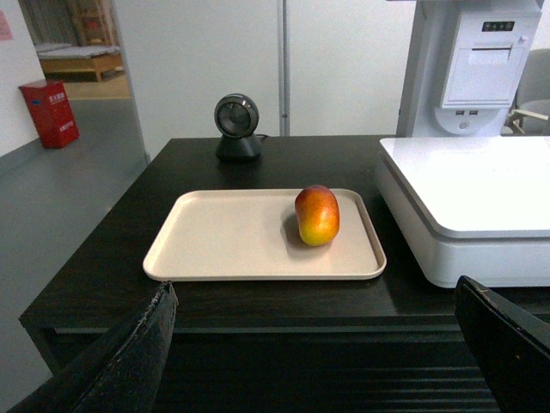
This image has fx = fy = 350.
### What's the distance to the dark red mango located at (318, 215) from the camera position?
The distance between the lens and the dark red mango located at (318, 215) is 44.4 cm.

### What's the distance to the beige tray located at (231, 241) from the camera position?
The distance between the lens and the beige tray located at (231, 241) is 48.2 cm.

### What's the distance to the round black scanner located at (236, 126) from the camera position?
The distance between the lens and the round black scanner located at (236, 126) is 71.2 cm.

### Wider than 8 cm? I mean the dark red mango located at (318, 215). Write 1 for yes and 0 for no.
0

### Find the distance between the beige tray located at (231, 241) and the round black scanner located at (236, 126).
The round black scanner located at (236, 126) lies at a distance from the beige tray located at (231, 241) of about 31.8 cm.

